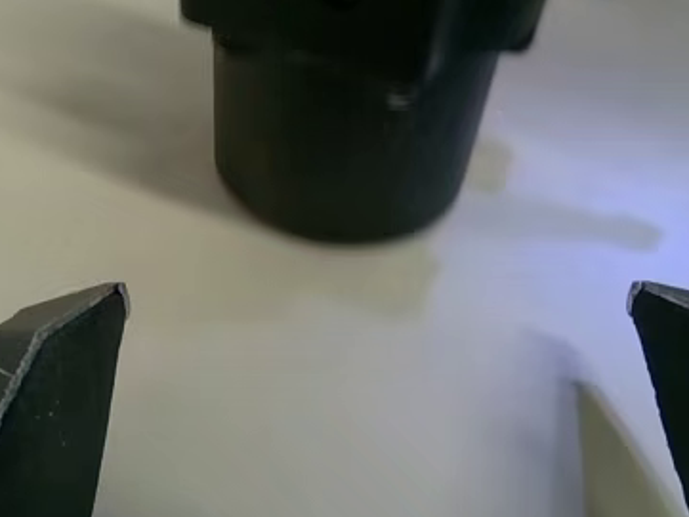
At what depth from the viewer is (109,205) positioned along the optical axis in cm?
13.4

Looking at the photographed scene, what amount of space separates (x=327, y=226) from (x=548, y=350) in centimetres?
4.3

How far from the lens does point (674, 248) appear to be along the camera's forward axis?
14.2cm

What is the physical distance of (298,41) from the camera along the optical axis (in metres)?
0.096

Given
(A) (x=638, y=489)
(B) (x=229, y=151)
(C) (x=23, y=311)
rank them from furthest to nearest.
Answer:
(B) (x=229, y=151) → (A) (x=638, y=489) → (C) (x=23, y=311)

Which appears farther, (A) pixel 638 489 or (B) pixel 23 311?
(A) pixel 638 489

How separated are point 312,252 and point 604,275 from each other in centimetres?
5.2

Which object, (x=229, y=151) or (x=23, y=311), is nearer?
(x=23, y=311)

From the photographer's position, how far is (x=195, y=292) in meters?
0.122

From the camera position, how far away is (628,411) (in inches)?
4.54

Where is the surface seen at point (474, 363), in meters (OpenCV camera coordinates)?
(0.020, 0.016, 0.118)

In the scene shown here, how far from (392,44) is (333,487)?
58 mm

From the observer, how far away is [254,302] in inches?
4.82

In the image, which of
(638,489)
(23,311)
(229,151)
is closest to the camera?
(23,311)

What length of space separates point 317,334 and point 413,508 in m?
0.031

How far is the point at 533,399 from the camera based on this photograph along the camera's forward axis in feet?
0.377

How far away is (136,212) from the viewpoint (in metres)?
0.134

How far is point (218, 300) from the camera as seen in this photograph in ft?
0.400

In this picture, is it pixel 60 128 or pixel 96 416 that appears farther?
pixel 60 128

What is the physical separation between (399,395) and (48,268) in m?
0.060

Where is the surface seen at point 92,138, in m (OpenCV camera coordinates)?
(-0.049, -0.024, 0.145)

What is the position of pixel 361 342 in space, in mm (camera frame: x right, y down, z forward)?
(3, 13, 119)
